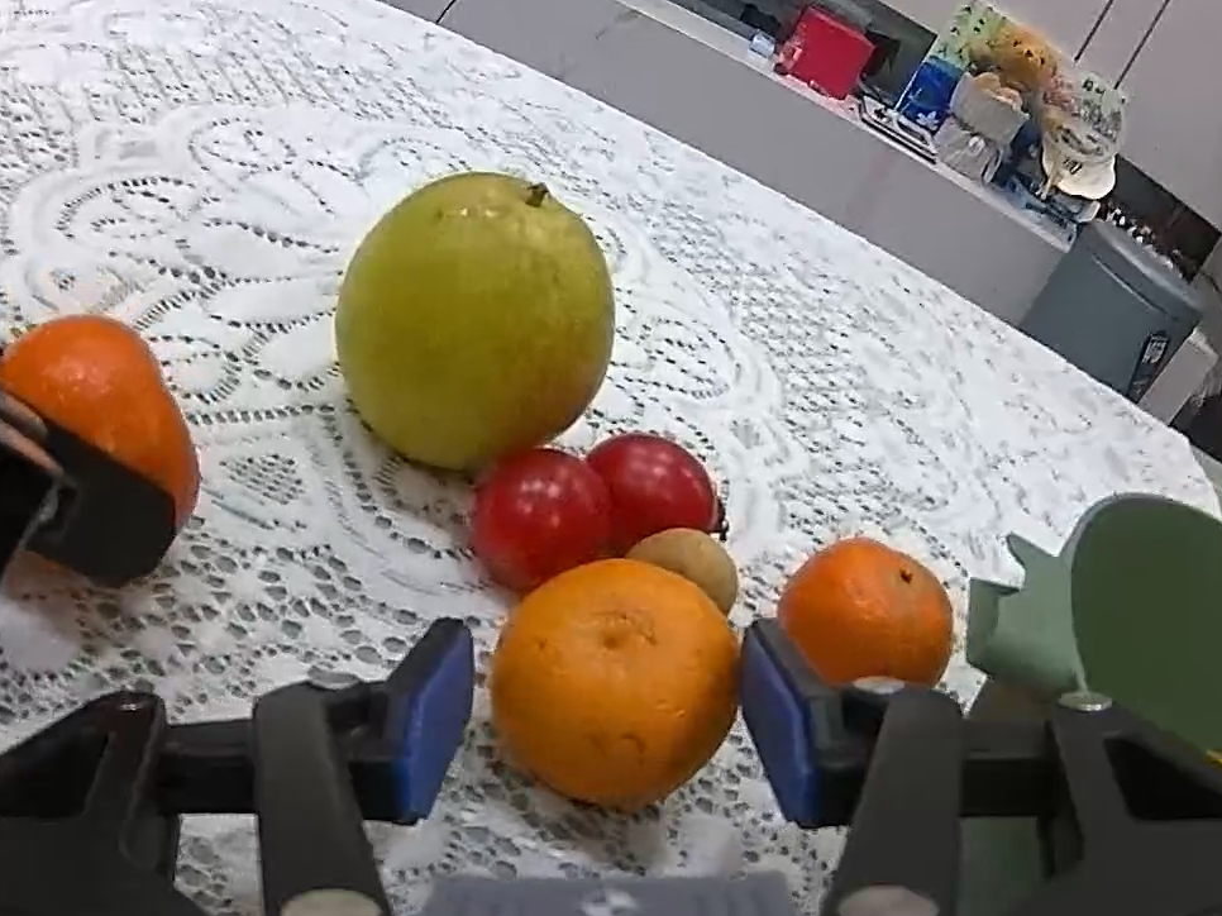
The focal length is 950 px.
Query: If the left and right halves of the photo were swapped, would the grey bin at pixel <1115, 310> end up in the right half?
Result: No.
Query: Suppose the photo fades out column by column, beginning on the left. Is the grey bin at pixel <1115, 310> gone before the middle of the picture?
Result: No.
Query: With a dark bar growing down from the image's top, would the green fruit at pixel <475, 304> stay uncovered longer than the orange at pixel <615, 663>?
Result: No.
